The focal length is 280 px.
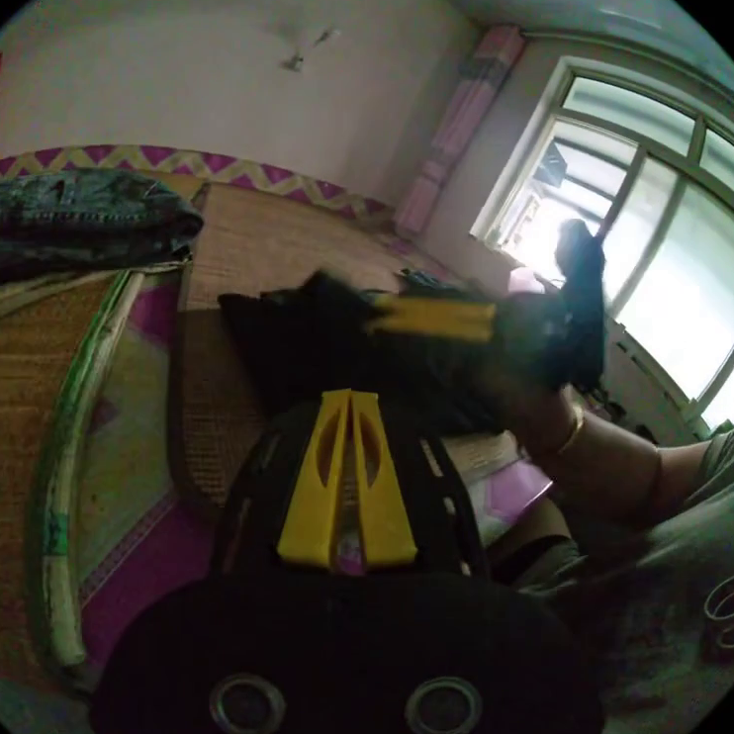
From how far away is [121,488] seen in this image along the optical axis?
0.617ft

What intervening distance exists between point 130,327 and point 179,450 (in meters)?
0.258

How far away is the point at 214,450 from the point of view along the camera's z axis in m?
0.261

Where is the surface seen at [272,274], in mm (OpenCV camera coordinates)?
(-241, -242, 682)

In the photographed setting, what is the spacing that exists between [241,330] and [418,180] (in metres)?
2.435

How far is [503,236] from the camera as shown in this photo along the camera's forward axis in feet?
6.729

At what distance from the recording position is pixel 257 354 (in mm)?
382

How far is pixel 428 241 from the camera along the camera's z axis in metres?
2.351

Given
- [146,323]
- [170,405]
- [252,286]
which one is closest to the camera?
[170,405]

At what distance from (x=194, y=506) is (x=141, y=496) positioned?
59 mm

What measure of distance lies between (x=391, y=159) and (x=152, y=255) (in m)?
2.523

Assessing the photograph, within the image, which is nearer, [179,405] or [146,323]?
[179,405]

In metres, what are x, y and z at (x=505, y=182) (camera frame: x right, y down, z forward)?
(1.109, -1.486, 1.821)

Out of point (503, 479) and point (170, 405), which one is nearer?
point (170, 405)

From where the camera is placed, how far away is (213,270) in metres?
0.567

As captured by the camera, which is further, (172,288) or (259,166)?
(259,166)

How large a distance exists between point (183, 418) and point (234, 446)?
6.8 cm

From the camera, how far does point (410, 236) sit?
247.3 centimetres

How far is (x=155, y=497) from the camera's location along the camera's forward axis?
0.202 meters

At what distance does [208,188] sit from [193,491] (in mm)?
1850

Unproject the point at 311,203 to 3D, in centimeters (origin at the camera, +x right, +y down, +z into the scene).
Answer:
(-46.7, -142.1, 217.6)

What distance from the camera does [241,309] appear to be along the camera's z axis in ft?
1.471

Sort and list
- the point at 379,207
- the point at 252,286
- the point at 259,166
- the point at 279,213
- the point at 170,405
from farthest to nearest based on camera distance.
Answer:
the point at 379,207, the point at 259,166, the point at 279,213, the point at 252,286, the point at 170,405
